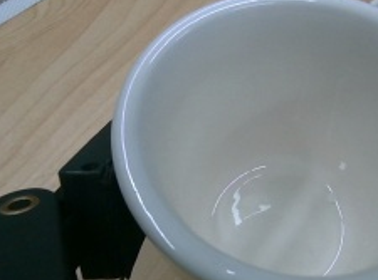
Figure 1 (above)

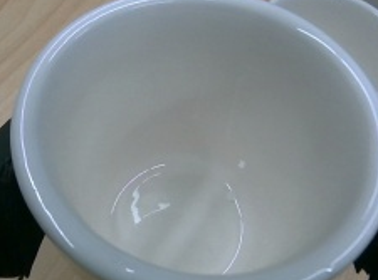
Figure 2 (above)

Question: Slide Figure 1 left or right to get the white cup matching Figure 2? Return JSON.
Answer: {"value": "left"}

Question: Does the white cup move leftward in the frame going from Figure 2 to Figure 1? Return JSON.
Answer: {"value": "no"}

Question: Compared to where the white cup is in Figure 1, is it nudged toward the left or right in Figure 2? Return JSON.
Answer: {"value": "left"}

